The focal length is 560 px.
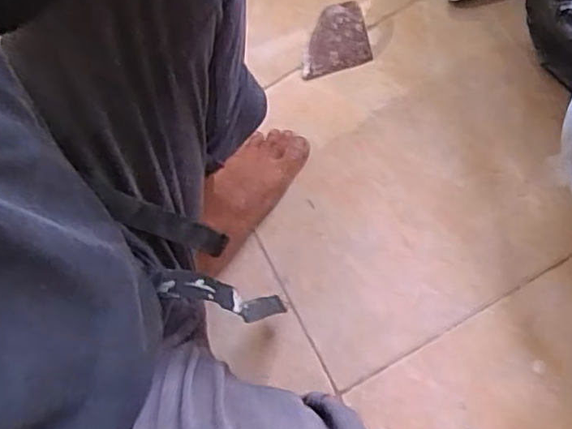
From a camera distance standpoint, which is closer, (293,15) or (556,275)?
(556,275)

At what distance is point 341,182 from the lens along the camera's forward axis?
0.700m

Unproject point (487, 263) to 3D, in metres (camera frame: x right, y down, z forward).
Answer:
(0.229, 0.055, 0.610)

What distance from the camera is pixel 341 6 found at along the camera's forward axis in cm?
71.2

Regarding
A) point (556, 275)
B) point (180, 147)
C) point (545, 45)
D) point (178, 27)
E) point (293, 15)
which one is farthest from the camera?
point (293, 15)

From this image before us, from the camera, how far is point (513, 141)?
2.104ft

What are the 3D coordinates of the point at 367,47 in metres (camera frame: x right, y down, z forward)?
(0.108, -0.214, 0.728)

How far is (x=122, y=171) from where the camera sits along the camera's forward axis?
472 mm

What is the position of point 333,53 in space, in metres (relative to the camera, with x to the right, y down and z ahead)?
(0.064, -0.205, 0.732)

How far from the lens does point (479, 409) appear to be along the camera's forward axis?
1.854ft

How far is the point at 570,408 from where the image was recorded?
0.535m

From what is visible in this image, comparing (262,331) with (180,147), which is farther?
(262,331)

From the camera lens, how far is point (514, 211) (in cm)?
61.5

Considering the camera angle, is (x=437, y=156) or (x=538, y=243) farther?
(x=437, y=156)

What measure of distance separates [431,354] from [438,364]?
13 millimetres

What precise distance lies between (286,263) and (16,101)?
0.396 m

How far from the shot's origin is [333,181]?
703 mm

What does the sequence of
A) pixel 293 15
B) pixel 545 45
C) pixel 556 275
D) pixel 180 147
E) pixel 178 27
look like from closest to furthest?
pixel 178 27 < pixel 180 147 < pixel 556 275 < pixel 545 45 < pixel 293 15

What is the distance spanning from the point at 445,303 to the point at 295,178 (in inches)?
9.54

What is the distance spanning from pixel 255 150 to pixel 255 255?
13.2 cm

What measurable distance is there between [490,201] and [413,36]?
9.73 inches

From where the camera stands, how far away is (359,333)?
632 millimetres

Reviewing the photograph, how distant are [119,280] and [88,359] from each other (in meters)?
0.051
